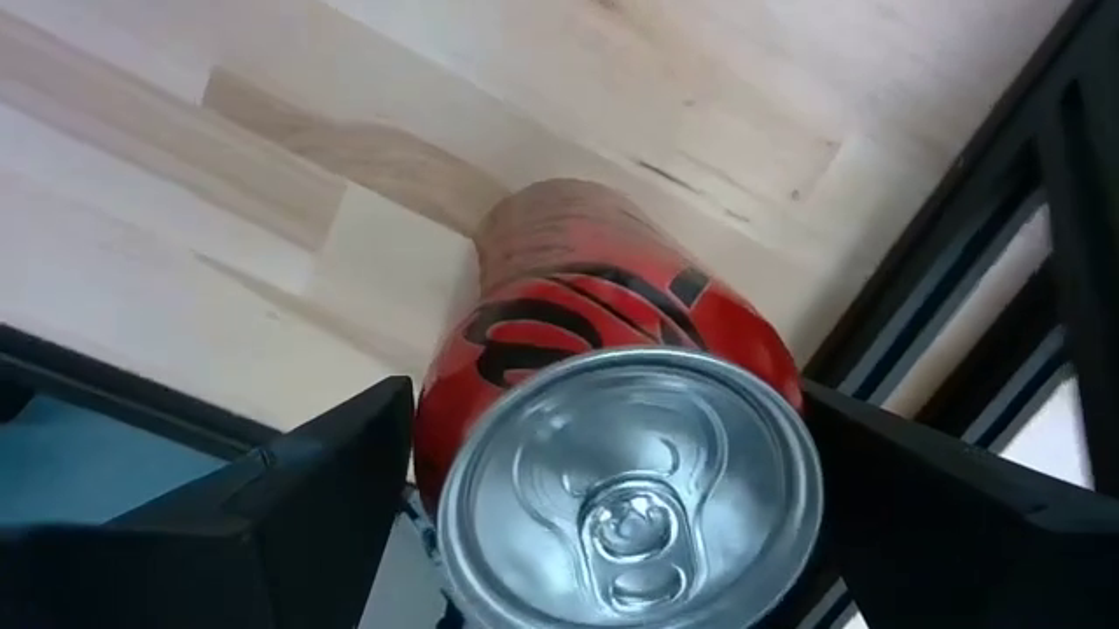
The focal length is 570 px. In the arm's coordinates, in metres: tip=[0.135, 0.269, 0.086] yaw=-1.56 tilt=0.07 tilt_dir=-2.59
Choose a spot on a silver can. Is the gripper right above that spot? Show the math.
Silver can: pixel (632, 504)
Where the gripper would land: (611, 406)
Offset right in the image ≈ -0.001 m
Offset up in the image ≈ 0.006 m, after correcting for the viewing angle (in raw pixels, the point is below the landing spot)
Image right, in the arm's axes = (cos(yaw), sin(yaw)) = (cos(-1.56), sin(-1.56)) = (0.011, -1.000)
Image up, in the arm's axes = (-sin(yaw), cos(yaw)) = (1.000, 0.011)
Move = offset right × image right + offset up × image up = -0.001 × (0.011, -1.000) + 0.006 × (1.000, 0.011) = (0.006, 0.001) m
New position = tip + move = (0.135, 0.269) + (0.006, 0.001) = (0.141, 0.270) m
Length of the move = √(0.006² + 0.001²) = 0.006 m
Lined up (within 0.02 m)? 0.006 < 0.02, so yes
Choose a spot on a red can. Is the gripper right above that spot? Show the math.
Red can: pixel (591, 287)
Where the gripper would land: (611, 406)
Offset right in the image ≈ -0.006 m
Offset up in the image ≈ 0.030 m
Image right, in the arm's axes = (cos(yaw), sin(yaw)) = (cos(-1.56), sin(-1.56)) = (0.011, -1.000)
Image up, in the arm's axes = (-sin(yaw), cos(yaw)) = (1.000, 0.011)
Move = offset right × image right + offset up × image up = -0.006 × (0.011, -1.000) + 0.030 × (1.000, 0.011) = (0.030, 0.006) m
New position = tip + move = (0.135, 0.269) + (0.030, 0.006) = (0.165, 0.275) m
Length of the move = √(0.030² + 0.006²) = 0.031 m
Lined up (within 0.02 m)? 0.031 ≥ 0.02, so no
